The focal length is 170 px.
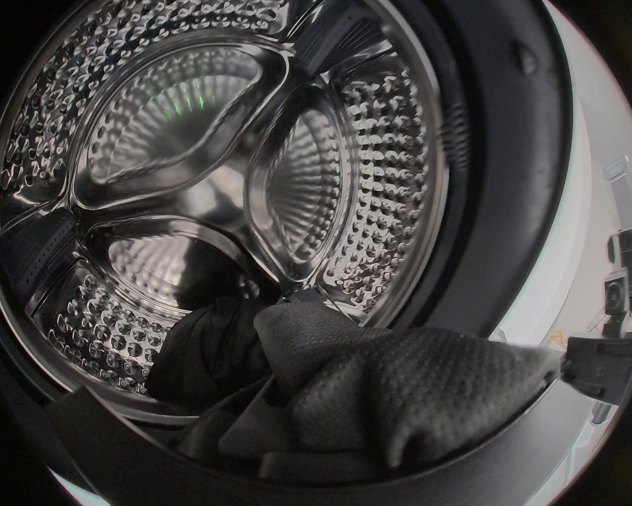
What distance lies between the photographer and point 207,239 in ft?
0.76

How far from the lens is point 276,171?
0.812 ft

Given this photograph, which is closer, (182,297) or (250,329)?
(250,329)

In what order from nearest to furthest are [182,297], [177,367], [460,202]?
[460,202], [177,367], [182,297]

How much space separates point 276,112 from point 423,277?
29.1 cm

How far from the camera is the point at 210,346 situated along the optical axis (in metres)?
0.17

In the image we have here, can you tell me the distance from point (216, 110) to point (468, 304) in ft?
1.14

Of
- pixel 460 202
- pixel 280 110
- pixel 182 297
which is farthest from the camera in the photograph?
pixel 182 297

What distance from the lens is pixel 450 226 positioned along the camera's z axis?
0.348 feet

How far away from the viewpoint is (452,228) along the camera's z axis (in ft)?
0.34

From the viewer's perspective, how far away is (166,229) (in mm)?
199

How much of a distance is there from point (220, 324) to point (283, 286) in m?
0.18

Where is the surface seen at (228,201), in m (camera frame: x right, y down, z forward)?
(-0.123, -0.072, 0.219)

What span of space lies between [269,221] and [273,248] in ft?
0.17

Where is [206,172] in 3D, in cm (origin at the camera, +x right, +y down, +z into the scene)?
(-14.1, -10.4, 18.6)

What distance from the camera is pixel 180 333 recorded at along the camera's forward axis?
17.3 cm

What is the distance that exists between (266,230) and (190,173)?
14.2 centimetres

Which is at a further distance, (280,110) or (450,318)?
(280,110)

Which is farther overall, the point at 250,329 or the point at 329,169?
the point at 329,169

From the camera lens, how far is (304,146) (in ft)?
0.88

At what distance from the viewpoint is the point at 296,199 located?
0.982ft

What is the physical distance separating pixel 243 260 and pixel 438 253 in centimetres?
27.4

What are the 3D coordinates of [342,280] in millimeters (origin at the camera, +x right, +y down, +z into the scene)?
(53, 56, 334)
